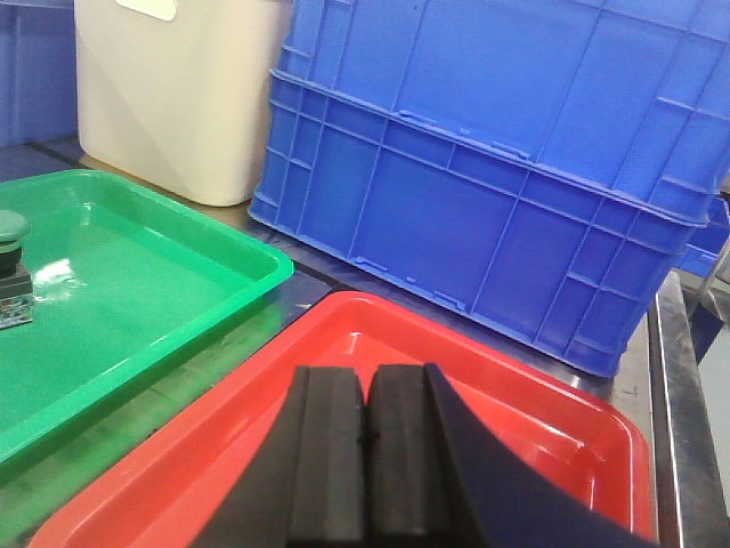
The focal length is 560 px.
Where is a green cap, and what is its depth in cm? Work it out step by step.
Position in the image: (14, 225)
Endpoints: (15, 212), (15, 248)
Size in the image = 248 − 212 = 36 px
True size ≈ 2.3 cm
Depth = focal length × true size ÷ size in the image = 560 × 2.3 ÷ 36 = 35.8 cm
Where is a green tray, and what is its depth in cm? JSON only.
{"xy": [135, 271], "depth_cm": 47.5}
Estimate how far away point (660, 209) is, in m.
0.445
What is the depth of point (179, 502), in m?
0.293
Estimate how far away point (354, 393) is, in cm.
10.1
